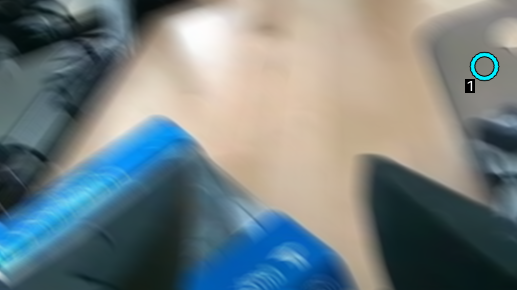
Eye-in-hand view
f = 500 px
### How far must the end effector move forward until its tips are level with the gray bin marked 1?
241 millimetres or so.

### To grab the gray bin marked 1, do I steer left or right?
Right.

